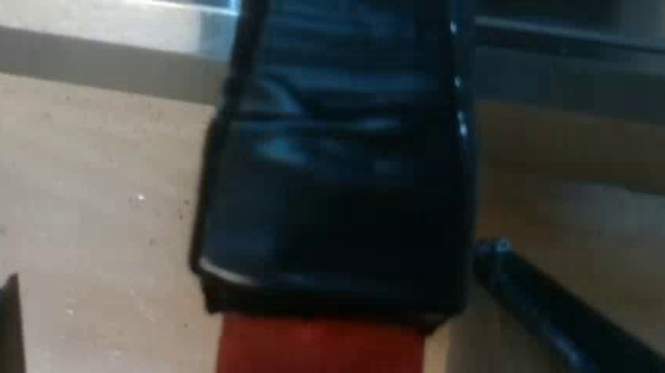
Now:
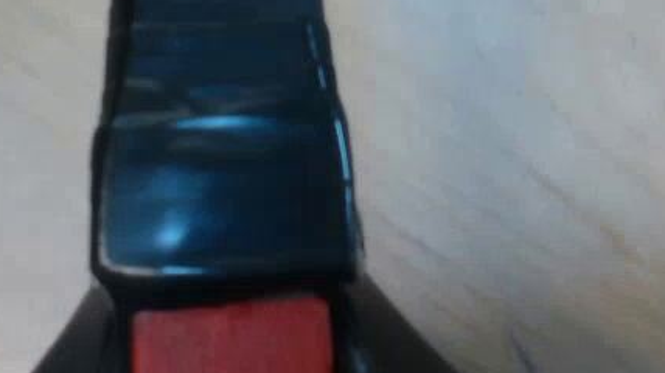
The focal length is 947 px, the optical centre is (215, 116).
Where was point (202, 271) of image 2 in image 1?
moved
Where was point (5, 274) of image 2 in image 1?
out of view
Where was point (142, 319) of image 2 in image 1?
moved
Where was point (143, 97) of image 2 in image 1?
moved
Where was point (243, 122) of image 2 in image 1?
moved
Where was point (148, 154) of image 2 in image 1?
moved
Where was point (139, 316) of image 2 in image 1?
moved
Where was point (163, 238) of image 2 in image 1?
moved
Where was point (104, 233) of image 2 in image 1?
on the gripper
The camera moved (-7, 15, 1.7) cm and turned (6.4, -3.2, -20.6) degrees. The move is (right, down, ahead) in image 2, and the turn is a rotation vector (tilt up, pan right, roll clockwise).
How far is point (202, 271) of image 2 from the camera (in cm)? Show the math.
Match in image 1: it moved, so can't triangulate
Estimated depth: about 8.9 cm
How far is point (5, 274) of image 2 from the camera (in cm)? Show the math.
Match in image 1: out of view, so can't triangulate
Estimated depth: about 19.9 cm
